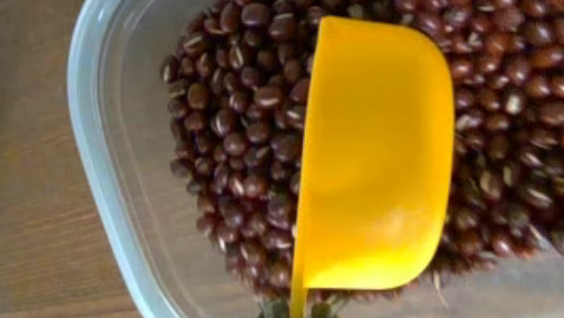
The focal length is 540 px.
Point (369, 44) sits 10.1 cm from the camera.
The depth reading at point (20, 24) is 24.6 cm.
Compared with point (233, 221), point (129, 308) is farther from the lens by 9.4 cm.
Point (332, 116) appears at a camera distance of 9.6 cm.
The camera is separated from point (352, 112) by 9.7 cm.
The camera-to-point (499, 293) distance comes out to 17.8 cm.
